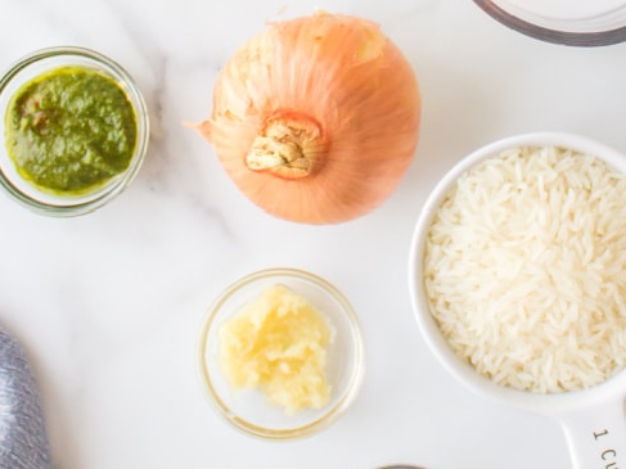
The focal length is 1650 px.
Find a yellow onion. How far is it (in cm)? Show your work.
Position in the image: (315, 118)
Edge pixels: (230, 175), (405, 58)
Span in the image = sqrt((405 - 230)^2 + (175 - 58)^2) = 211 px
True span ≈ 6.7 cm
Distance from the camera = focal length * true span / span in the image = 1650 * 6.7 / 211 = 52.4 cm
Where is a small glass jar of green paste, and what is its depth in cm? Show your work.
Position in the image: (64, 131)
Edge pixels: (22, 203), (107, 57)
Span in the image = sqrt((107 - 22)^2 + (203 - 57)^2) = 169 px
True span ≈ 5.7 cm
Distance from the camera = focal length * true span / span in the image = 1650 * 5.7 / 169 = 55.7 cm
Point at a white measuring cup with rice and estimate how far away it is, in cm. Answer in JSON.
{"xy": [591, 404], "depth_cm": 52.6}
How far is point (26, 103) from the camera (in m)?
0.555
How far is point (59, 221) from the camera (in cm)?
56.8
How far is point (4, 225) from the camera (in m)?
0.571
